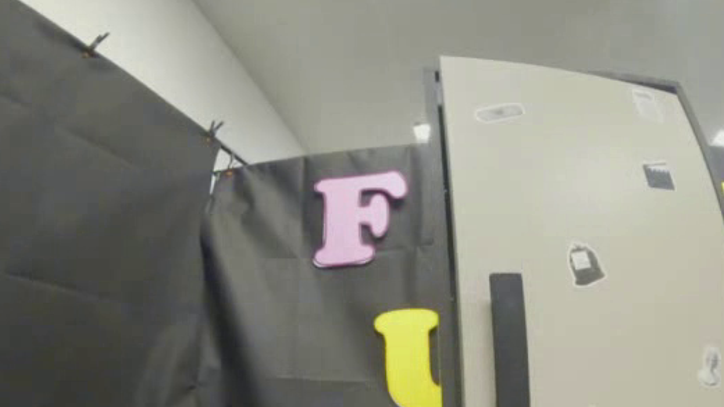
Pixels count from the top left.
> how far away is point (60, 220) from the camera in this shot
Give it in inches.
30.9 in.
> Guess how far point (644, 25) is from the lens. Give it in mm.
2031 mm.
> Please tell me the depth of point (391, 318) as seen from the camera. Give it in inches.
42.2 in.
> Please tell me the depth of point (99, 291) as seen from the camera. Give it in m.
0.837 m.
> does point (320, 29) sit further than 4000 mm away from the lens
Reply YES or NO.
NO.
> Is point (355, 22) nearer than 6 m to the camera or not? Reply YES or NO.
YES.
